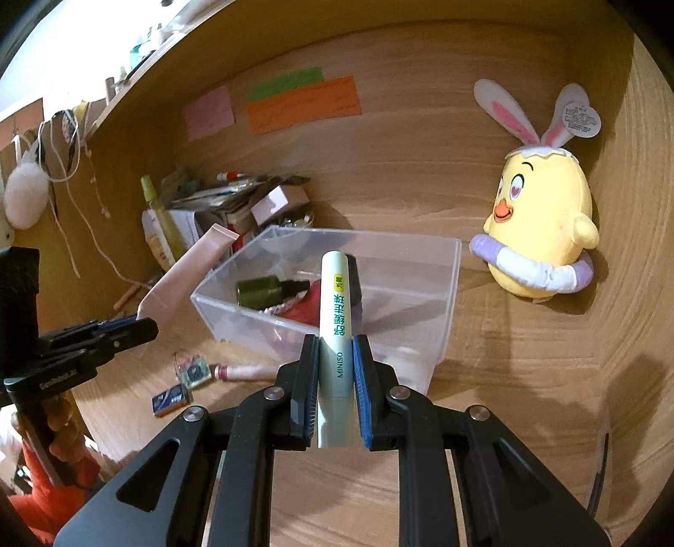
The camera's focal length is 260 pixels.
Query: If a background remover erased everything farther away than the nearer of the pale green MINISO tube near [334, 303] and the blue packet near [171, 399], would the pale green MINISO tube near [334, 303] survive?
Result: yes
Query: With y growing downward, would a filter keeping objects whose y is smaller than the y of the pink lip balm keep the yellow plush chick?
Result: yes
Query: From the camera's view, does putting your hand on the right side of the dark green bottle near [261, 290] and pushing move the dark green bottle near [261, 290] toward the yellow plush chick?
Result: no
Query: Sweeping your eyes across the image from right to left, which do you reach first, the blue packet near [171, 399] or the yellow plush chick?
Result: the yellow plush chick
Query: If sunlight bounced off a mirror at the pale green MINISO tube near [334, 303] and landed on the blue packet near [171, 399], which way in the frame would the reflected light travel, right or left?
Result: left
